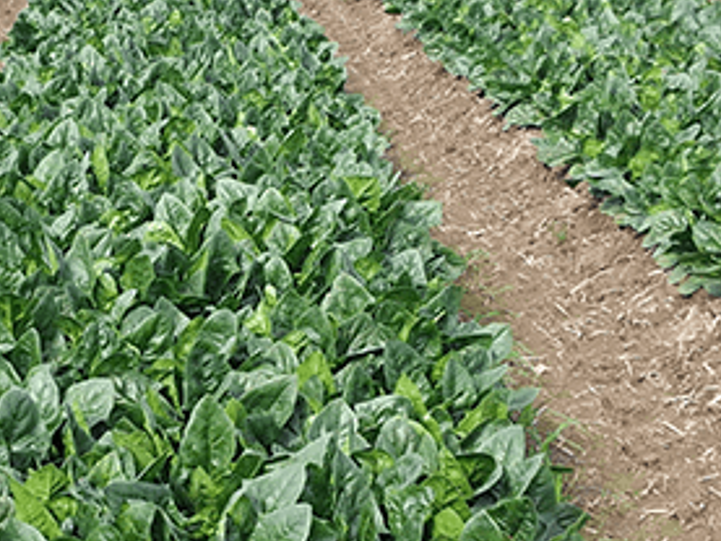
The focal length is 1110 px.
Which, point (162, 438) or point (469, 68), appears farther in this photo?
point (469, 68)

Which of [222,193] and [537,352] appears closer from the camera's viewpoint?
[222,193]

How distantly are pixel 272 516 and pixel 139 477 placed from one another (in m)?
0.61

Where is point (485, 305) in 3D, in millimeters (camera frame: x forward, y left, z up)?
(8179, -841, -250)

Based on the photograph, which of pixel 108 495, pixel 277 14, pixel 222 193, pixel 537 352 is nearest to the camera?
pixel 108 495

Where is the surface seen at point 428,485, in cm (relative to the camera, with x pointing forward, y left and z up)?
(390, -21, -74)

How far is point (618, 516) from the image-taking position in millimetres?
5955

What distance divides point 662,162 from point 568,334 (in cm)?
154

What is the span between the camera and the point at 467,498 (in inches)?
156

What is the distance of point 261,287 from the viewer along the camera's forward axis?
18.0 ft

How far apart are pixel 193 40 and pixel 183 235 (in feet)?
17.8

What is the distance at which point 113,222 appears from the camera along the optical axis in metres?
5.79

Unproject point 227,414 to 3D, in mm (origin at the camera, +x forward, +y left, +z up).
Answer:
(3984, 486, -523)

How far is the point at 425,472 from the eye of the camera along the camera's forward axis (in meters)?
3.99

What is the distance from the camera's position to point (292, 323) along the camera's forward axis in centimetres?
494

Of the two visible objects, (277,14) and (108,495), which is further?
(277,14)

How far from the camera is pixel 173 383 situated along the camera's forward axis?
438cm

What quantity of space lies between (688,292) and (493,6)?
6362 mm

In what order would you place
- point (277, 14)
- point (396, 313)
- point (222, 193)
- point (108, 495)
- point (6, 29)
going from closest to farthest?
point (108, 495)
point (396, 313)
point (222, 193)
point (277, 14)
point (6, 29)

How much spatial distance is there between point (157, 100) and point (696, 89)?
4.29 m

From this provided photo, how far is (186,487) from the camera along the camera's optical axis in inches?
151

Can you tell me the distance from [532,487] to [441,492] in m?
0.48

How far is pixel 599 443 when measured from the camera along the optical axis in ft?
21.5
